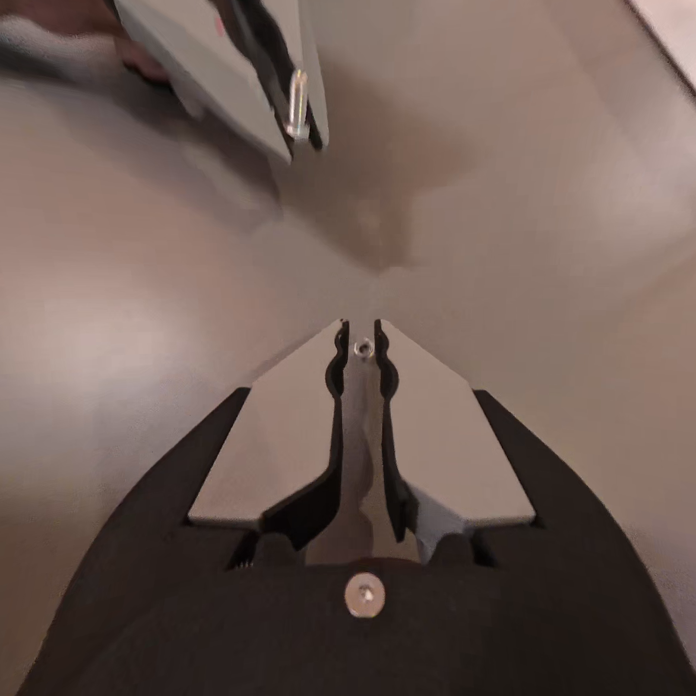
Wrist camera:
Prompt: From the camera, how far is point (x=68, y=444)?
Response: 0.161 meters.

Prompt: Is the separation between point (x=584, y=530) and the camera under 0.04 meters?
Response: No.

